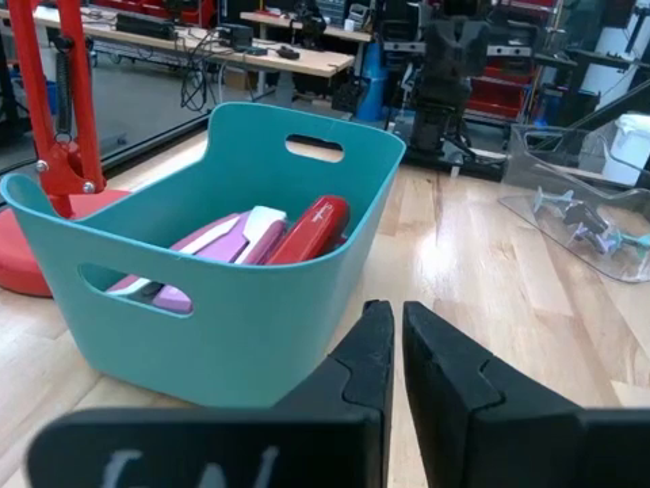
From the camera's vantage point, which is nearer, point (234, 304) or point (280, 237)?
point (234, 304)

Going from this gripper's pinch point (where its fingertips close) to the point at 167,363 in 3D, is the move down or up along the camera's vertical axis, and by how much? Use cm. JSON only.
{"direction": "down", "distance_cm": 4.4}

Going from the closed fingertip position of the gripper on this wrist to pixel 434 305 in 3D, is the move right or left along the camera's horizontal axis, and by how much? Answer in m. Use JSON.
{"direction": "right", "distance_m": 0.078}

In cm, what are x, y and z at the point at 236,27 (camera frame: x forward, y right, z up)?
(215.2, -42.2, 104.0)

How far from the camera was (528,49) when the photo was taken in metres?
0.489

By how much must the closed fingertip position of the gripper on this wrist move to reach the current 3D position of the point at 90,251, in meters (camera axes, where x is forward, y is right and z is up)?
(0.100, -0.125, 0.017)

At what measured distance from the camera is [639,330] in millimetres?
381

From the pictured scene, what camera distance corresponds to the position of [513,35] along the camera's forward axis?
497mm

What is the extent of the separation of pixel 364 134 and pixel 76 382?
30.0cm

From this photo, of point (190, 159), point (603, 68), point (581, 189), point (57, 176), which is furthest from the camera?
point (603, 68)

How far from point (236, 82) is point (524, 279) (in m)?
3.265

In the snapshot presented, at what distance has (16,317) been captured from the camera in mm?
316

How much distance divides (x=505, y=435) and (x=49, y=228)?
220 millimetres

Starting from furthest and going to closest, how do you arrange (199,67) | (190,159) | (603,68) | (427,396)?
1. (603,68)
2. (199,67)
3. (190,159)
4. (427,396)

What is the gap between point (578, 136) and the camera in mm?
639

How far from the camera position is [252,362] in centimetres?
22.7

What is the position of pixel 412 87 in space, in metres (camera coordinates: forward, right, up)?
(0.659, 0.134, 0.238)

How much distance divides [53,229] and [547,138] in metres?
0.640

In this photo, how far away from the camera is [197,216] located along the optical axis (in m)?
0.389

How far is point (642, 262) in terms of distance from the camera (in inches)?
17.88

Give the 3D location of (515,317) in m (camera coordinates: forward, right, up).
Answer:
(0.376, 0.169, -0.066)

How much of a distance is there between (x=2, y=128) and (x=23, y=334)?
3.044 meters

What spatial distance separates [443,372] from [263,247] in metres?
0.301

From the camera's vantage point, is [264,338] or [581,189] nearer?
[264,338]

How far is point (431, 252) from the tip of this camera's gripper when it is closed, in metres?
0.370

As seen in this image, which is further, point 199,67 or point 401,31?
point 199,67

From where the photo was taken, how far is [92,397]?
26.4cm
